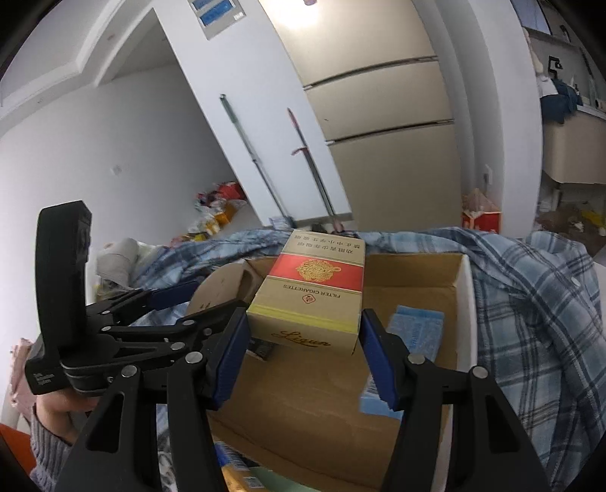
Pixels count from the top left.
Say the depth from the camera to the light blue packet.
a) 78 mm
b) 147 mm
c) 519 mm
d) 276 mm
b
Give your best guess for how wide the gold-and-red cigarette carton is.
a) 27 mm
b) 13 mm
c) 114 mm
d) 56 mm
d
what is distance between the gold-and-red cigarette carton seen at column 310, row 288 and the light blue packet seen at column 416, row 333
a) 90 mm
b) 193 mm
a
